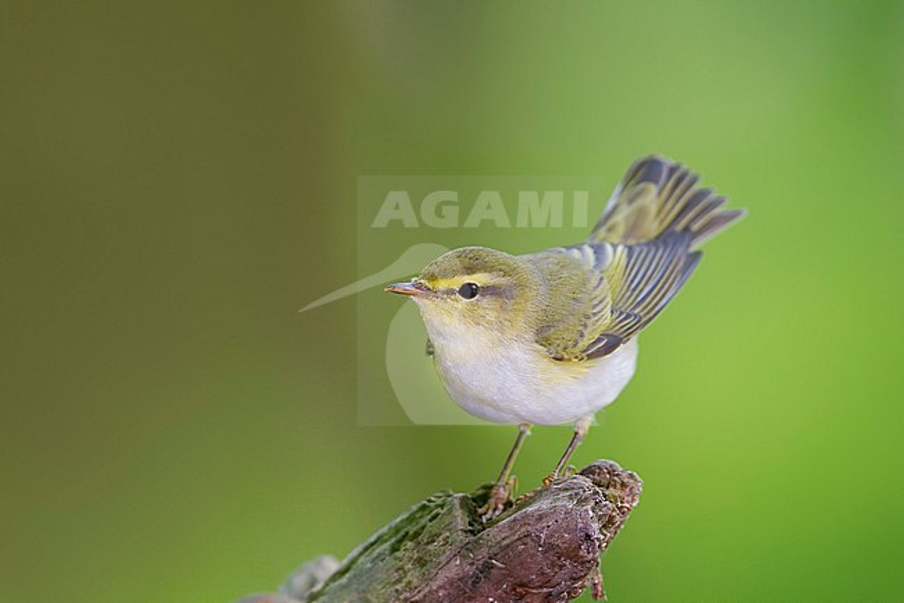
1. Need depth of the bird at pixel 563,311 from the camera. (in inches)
11.7 inches
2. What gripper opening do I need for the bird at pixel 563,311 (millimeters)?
42 millimeters
